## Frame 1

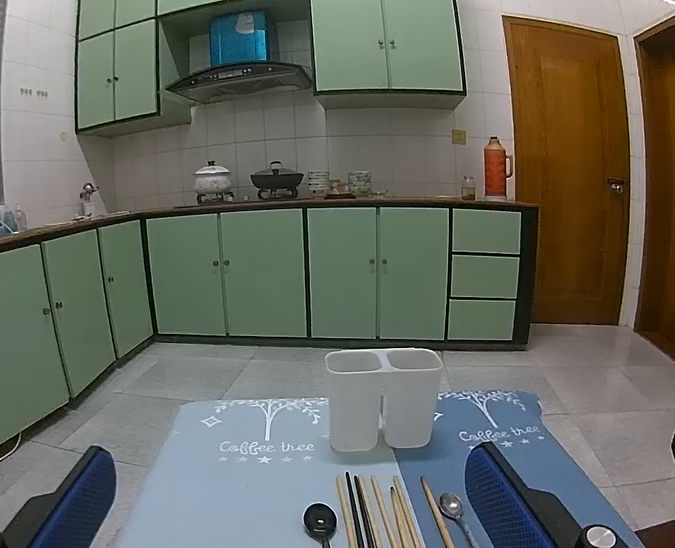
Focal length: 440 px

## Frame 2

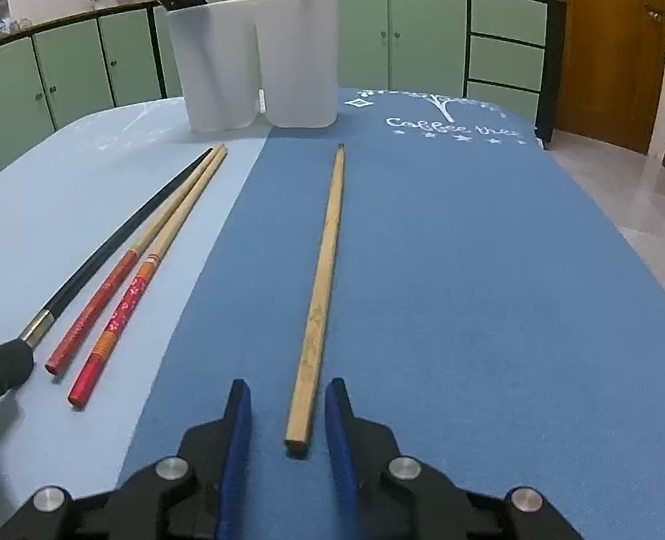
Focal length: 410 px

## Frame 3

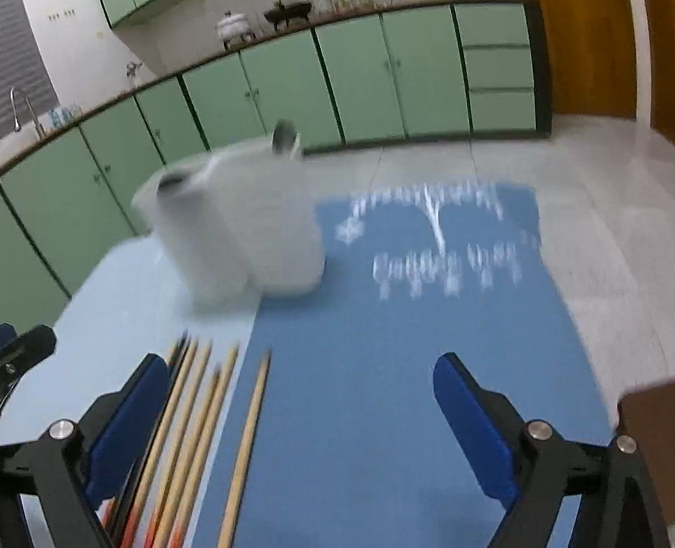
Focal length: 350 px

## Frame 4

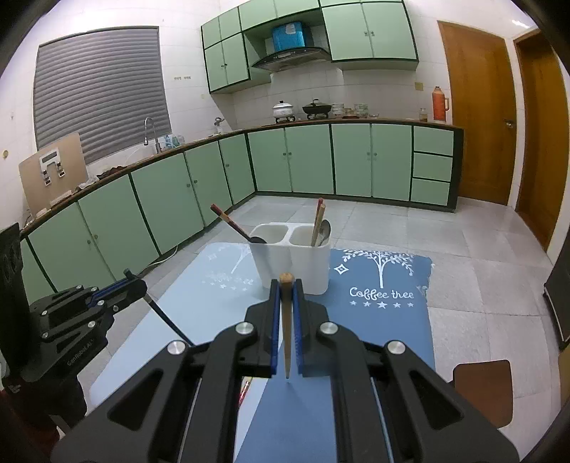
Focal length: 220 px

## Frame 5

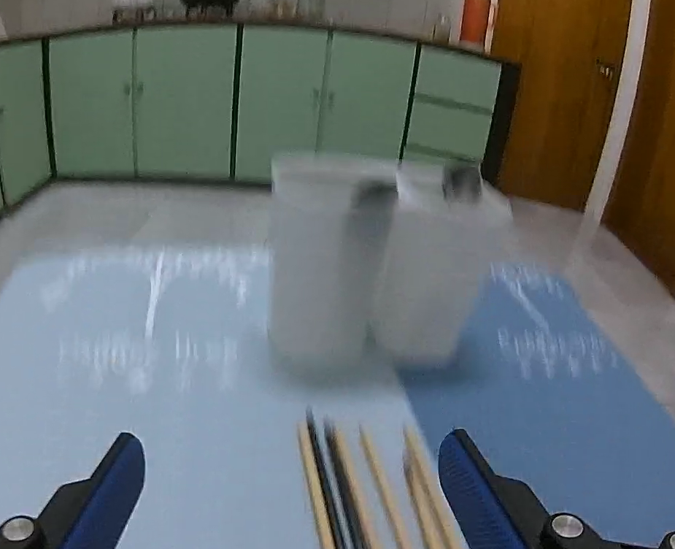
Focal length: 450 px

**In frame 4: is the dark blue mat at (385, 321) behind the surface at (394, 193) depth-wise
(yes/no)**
No

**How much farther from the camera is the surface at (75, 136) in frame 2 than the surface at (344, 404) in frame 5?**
0.12 m

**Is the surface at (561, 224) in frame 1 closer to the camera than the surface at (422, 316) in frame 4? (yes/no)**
No

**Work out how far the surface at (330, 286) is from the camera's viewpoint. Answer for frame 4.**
About 0.44 m

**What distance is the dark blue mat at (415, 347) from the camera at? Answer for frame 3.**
About 0.24 m

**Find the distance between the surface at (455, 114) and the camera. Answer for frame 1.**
About 2.53 m

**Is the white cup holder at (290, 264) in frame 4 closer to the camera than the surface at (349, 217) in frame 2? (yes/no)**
No

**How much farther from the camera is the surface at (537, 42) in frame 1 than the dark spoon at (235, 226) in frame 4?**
1.98 m

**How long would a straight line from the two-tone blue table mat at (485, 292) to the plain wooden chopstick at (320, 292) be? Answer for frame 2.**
About 0.07 m

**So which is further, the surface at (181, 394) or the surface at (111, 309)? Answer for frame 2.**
The surface at (111, 309)

